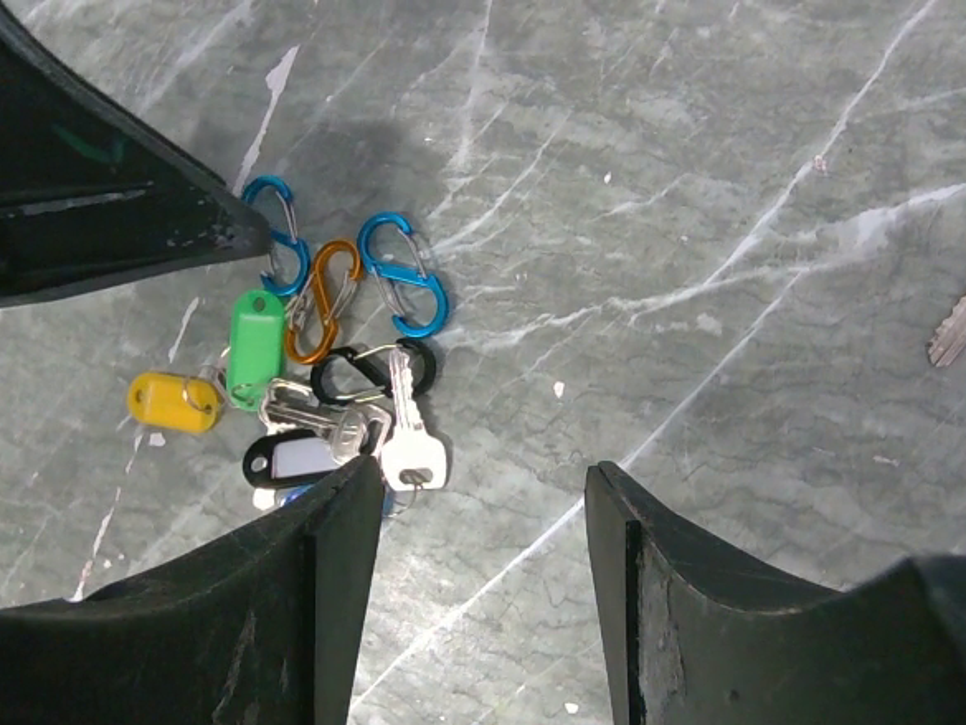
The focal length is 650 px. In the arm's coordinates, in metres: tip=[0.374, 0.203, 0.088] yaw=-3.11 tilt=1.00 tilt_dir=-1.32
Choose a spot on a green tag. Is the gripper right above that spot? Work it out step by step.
Green tag: pixel (258, 314)
Where the gripper would land: (571, 457)
Offset right in the picture ≈ -0.126 m
Offset up in the picture ≈ 0.056 m
Picture right, in the arm's axes = (cos(yaw), sin(yaw)) = (cos(-3.11), sin(-3.11)) = (-1.000, -0.032)
Picture up, in the arm's axes = (-sin(yaw), cos(yaw)) = (0.032, -1.000)
Move = offset right × picture right + offset up × picture up = -0.126 × (-1.000, -0.032) + 0.056 × (0.032, -1.000) = (0.128, -0.052) m
Target = tip + move = (0.374, 0.203) + (0.128, -0.052) = (0.502, 0.151) m
Length of the move = √(0.128² + (-0.052)²) = 0.138 m
Lined up (within 0.02 m)? 0.138 ≥ 0.02, so no
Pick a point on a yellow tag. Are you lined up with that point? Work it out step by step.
Yellow tag: pixel (162, 400)
Where the gripper would land: (571, 457)
Offset right in the picture ≈ -0.174 m
Offset up in the picture ≈ 0.023 m
Picture right, in the arm's axes = (cos(yaw), sin(yaw)) = (cos(-3.11), sin(-3.11)) = (-1.000, -0.032)
Picture up, in the arm's axes = (-sin(yaw), cos(yaw)) = (0.032, -1.000)
Move = offset right × picture right + offset up × picture up = -0.174 × (-1.000, -0.032) + 0.023 × (0.032, -1.000) = (0.175, -0.017) m
Target = tip + move = (0.374, 0.203) + (0.175, -0.017) = (0.549, 0.186) m
Length of the move = √(0.175² + (-0.017)²) = 0.176 m
Lined up (within 0.02 m)? 0.176 ≥ 0.02, so no
